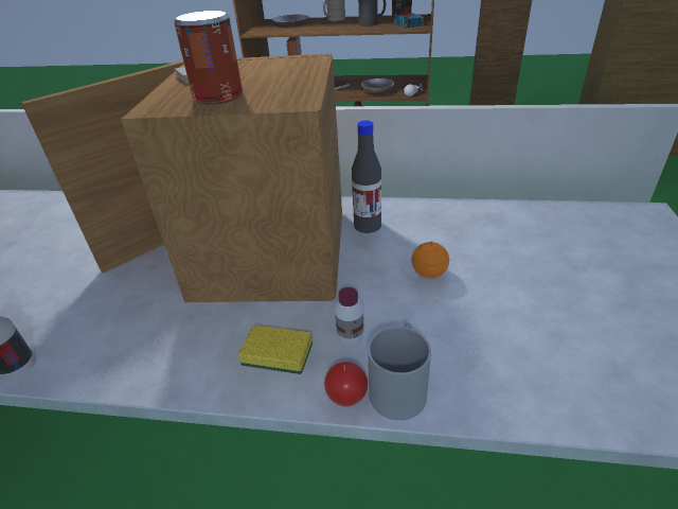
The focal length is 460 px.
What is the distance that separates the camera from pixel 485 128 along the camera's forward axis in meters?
1.06

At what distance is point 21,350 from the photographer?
2.368ft

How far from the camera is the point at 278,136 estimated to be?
0.65 m

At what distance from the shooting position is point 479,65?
8.693 ft

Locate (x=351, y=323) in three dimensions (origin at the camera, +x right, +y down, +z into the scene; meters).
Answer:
(0.019, 0.107, 0.715)

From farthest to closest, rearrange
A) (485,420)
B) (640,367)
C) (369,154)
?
(369,154), (640,367), (485,420)

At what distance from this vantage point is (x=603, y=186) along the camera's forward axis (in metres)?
1.10

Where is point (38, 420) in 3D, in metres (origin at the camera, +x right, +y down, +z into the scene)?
(-0.986, 0.544, 1.523)

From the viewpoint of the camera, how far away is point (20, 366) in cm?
72.4

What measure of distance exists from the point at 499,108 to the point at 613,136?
0.26 meters

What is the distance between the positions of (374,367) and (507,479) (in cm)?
94.0

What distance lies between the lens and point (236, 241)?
0.76 metres

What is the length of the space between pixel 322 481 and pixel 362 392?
2.680ft

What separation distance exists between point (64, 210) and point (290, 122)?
0.80 meters

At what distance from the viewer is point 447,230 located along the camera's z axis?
3.226 ft

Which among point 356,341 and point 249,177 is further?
point 356,341

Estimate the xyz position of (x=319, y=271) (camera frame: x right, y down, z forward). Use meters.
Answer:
(-0.033, 0.030, 0.790)

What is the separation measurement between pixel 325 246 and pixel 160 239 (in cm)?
42.7

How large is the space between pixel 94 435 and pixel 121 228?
2.947 feet

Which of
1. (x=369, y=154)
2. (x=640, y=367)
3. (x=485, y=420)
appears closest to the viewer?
(x=485, y=420)

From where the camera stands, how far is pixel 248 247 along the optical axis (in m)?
0.77

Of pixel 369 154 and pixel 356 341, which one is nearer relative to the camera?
pixel 356 341

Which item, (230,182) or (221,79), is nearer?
(221,79)
